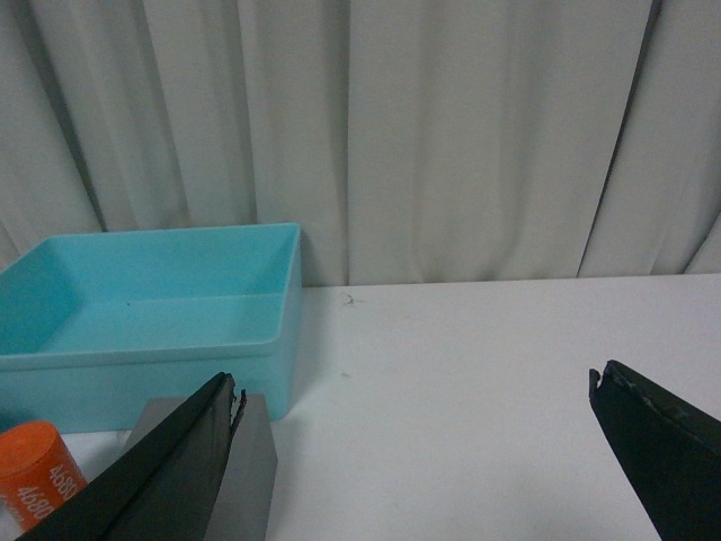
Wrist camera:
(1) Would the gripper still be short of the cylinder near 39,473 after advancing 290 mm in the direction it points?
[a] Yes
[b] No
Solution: b
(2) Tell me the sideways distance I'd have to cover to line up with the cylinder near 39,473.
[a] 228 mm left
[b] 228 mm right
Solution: a
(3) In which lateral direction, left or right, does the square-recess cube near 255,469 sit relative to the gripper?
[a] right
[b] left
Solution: b
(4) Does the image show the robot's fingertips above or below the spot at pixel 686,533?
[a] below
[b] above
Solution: b
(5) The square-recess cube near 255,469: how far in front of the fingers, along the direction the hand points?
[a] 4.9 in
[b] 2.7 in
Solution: a
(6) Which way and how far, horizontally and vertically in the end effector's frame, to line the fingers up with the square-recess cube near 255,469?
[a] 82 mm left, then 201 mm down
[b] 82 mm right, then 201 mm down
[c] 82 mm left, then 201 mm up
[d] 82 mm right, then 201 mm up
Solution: a
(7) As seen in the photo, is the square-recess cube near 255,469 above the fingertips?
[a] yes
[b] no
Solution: b
